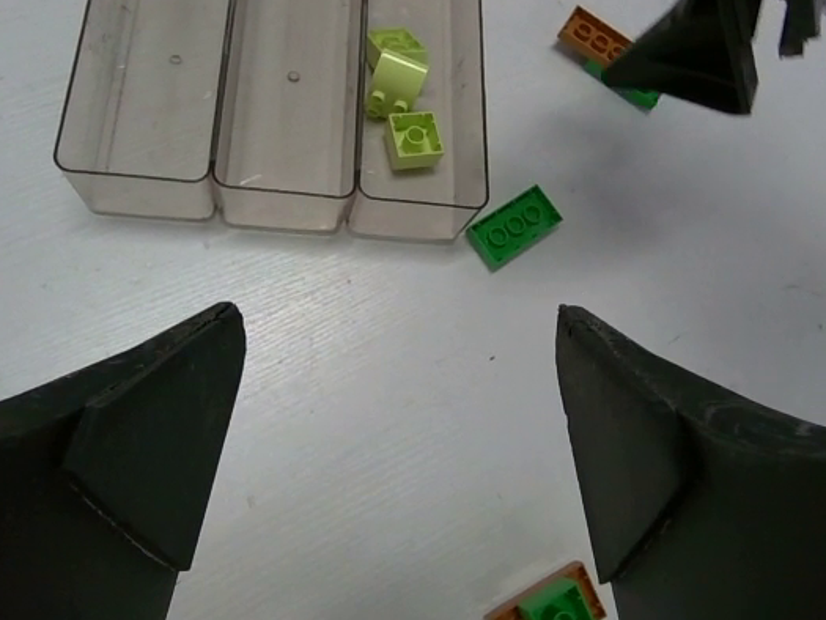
Could the gripper sweep through the whole right half of the photo and hit the orange lego at pixel 586,35?
1. no 2. yes
2.
If this shot were printed on clear film and looked at from the front, would the orange lego at pixel 586,35 appear on the right or left of the bright green lego at pixel 416,148?
1. right 2. left
1.
